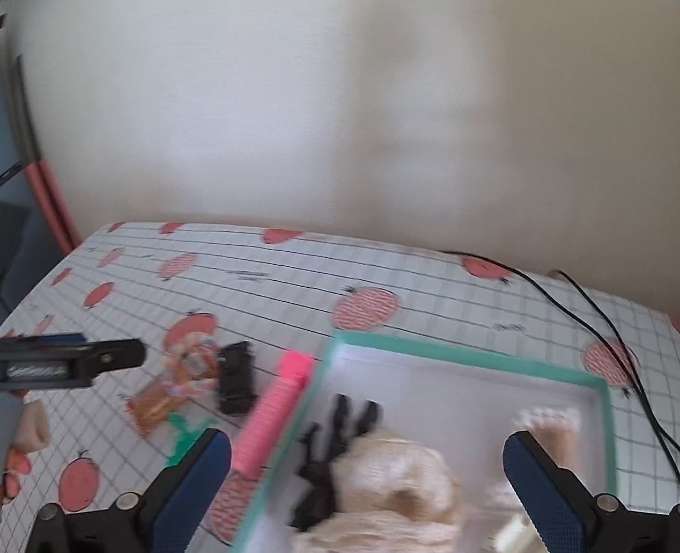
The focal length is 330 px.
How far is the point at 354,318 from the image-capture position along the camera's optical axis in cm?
31.9

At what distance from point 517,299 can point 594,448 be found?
0.570 ft

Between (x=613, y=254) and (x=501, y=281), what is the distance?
17.9cm

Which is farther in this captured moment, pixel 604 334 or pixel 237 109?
pixel 237 109

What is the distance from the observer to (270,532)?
0.164m

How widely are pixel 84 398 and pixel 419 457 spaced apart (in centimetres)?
37.4

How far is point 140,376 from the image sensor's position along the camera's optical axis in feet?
0.983

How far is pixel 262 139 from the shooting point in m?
0.495

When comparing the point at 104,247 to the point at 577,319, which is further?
the point at 104,247

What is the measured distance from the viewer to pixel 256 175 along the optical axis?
0.543 meters

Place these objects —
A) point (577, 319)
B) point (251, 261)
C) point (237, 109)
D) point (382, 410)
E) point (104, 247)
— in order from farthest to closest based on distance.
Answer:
point (104, 247), point (237, 109), point (251, 261), point (577, 319), point (382, 410)

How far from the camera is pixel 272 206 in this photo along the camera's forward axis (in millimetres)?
567

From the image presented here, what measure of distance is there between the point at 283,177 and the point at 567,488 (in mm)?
534

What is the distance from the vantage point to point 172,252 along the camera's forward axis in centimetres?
51.7

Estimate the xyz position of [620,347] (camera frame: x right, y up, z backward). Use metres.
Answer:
(0.276, -0.056, -0.232)

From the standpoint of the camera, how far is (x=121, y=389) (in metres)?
0.288

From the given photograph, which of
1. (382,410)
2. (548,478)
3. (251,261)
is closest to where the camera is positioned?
(548,478)

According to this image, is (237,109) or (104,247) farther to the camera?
(104,247)

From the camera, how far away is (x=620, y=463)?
149 mm

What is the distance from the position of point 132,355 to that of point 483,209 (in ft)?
1.337

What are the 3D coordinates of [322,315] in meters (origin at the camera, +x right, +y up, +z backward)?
(-0.018, -0.039, -0.329)

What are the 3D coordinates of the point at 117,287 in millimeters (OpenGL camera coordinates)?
(-376, -1, -468)

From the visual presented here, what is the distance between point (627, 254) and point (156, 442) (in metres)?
0.569
